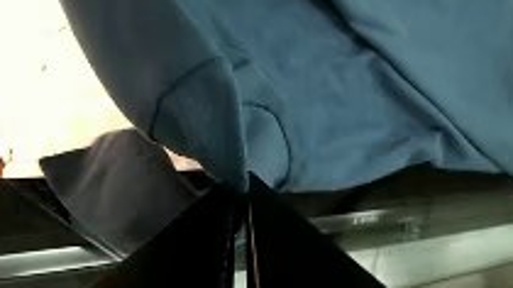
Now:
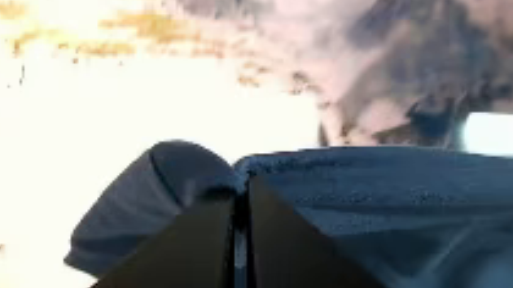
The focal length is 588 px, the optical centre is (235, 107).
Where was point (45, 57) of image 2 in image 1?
out of view
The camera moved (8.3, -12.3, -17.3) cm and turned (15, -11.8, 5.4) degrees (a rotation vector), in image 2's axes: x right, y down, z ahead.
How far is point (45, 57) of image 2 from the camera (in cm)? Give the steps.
Match in image 1: out of view, so can't triangulate
Depth ≈ 47.8 cm
